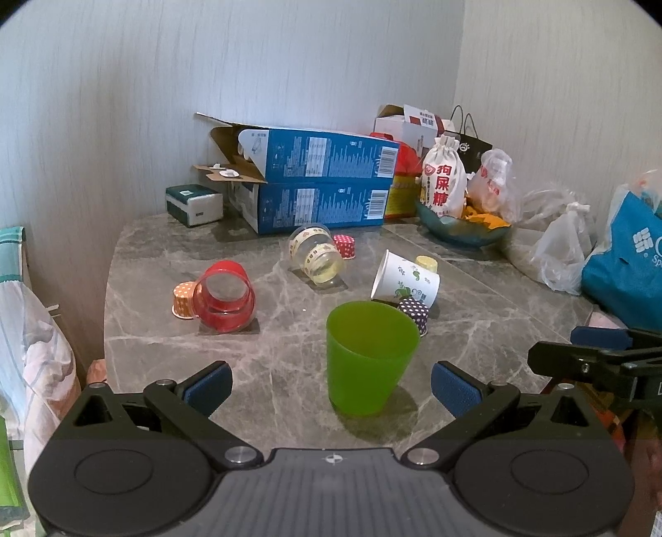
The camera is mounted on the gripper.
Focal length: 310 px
| the green cup at (x=371, y=338) est. width | 65 millimetres. |
| further back: the white paper cup at (x=401, y=278) or the green cup at (x=371, y=338) | The white paper cup. |
| the white paper cup at (x=401, y=278) to the green cup at (x=371, y=338) straight line | 144 millimetres. |
| the red cup at (x=224, y=314) distance from lens | 342 millimetres. |
